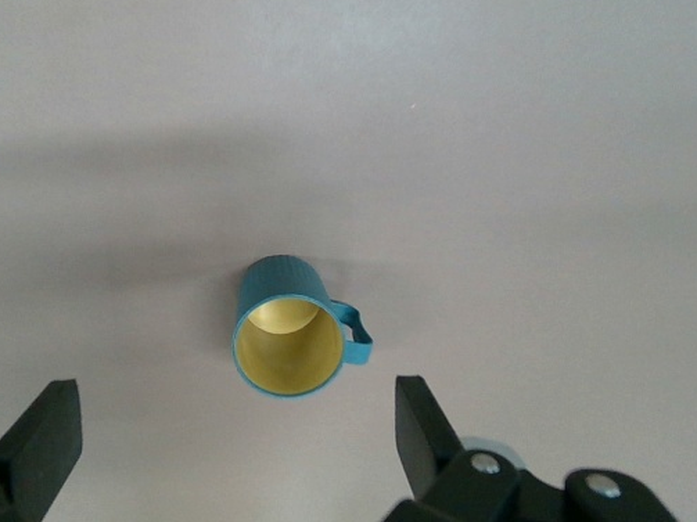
cup position in the image = (286, 342)
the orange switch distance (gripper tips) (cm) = not visible
